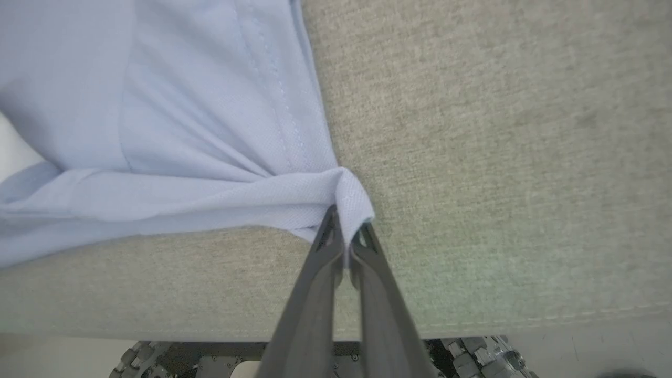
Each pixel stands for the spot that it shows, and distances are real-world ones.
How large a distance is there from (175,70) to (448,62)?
11.0 centimetres

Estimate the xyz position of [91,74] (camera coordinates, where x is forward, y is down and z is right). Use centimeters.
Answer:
(12.0, -5.5, -11.9)

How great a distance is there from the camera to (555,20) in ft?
0.256

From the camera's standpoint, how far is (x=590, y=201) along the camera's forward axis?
0.280ft

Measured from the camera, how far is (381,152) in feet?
0.326

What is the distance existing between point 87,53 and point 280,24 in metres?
0.103

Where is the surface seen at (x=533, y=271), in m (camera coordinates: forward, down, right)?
(0.095, 0.031, 0.073)

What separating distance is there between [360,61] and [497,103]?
4.9cm

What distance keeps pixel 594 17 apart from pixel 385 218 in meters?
0.093

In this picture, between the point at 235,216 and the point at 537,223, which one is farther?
the point at 235,216

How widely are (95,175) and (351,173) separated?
0.437 feet

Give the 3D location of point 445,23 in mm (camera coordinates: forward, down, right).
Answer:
(84, -54, 36)

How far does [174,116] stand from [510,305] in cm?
16.1

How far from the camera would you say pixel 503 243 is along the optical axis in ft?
0.313

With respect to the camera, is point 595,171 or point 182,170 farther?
point 182,170

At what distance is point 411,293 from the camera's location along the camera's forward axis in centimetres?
10.8

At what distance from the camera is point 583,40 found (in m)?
0.077

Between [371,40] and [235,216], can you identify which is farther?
[235,216]

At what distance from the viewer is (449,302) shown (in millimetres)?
105

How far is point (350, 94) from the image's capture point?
0.097m

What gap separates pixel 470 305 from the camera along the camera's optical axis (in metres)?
0.103
